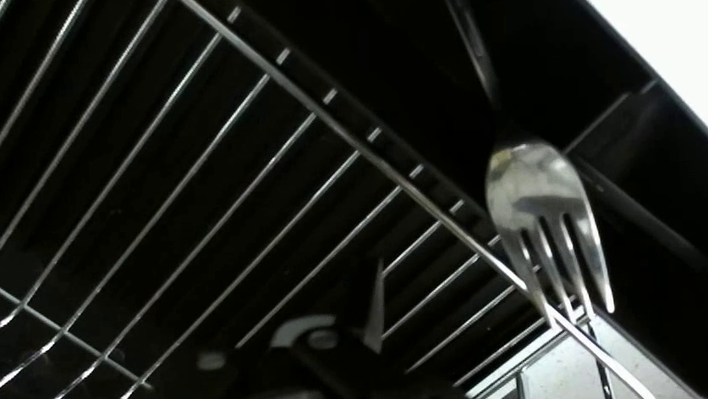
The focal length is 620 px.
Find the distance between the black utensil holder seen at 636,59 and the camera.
approximately 15.2 centimeters

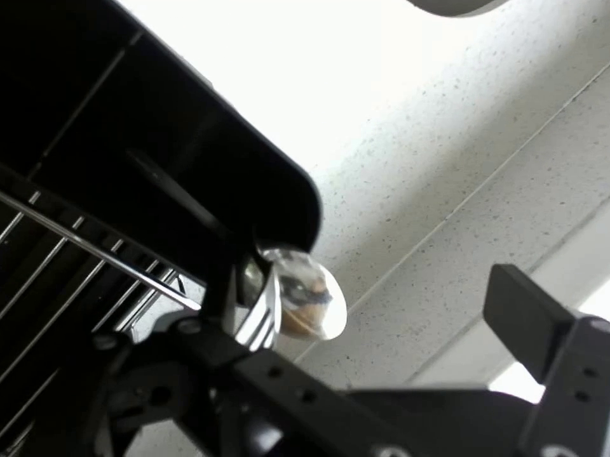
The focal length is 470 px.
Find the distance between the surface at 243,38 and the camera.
approximately 32.6 centimeters

